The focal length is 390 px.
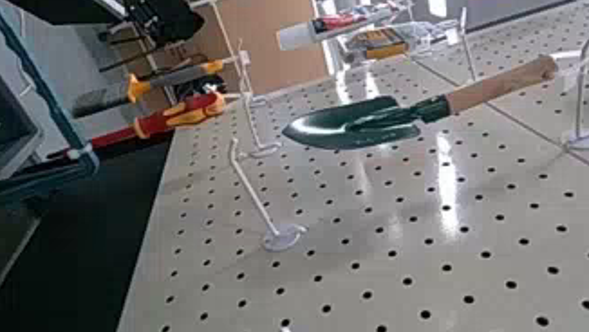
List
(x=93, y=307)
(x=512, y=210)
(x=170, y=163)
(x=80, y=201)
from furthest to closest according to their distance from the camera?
(x=80, y=201) > (x=170, y=163) > (x=93, y=307) > (x=512, y=210)

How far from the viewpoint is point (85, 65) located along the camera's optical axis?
282.8 cm

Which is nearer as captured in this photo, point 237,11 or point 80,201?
point 80,201

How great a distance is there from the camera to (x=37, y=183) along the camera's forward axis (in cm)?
37.7

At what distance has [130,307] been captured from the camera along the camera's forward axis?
0.317 m

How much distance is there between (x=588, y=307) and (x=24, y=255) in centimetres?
67.8

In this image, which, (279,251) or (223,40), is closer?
(279,251)

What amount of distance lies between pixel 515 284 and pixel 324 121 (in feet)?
0.556

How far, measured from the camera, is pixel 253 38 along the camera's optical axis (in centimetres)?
345.2

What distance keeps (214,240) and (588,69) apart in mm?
464

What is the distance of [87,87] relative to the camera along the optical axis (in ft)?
9.079

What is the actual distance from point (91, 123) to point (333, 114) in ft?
8.929

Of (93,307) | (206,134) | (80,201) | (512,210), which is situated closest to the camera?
(512,210)

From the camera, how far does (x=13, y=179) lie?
0.395 metres

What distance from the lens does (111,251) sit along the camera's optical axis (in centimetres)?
52.9

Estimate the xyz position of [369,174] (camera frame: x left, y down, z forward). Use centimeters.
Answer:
(-7.4, 0.8, 38.3)

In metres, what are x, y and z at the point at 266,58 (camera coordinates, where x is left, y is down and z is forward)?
(0.240, -0.948, 3.518)

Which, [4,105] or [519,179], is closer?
[519,179]

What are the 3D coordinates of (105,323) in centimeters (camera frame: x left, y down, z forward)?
(19.6, 16.5, 41.6)

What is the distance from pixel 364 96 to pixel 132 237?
373mm

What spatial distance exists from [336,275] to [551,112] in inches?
11.39

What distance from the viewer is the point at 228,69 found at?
12.046 feet

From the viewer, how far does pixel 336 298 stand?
0.264 meters
